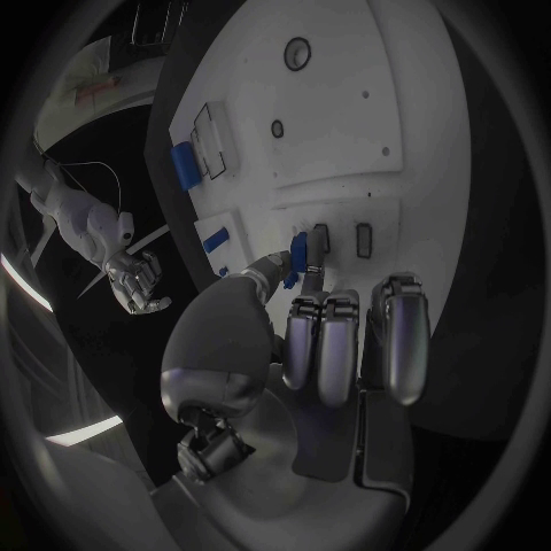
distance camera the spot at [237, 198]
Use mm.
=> 193 mm
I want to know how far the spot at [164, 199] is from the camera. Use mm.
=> 429 mm
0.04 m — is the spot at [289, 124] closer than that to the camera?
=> no
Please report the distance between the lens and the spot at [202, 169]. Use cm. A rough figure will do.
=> 19 cm
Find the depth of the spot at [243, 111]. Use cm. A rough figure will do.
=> 12 cm
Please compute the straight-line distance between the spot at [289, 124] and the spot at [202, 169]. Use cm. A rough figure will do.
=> 15 cm
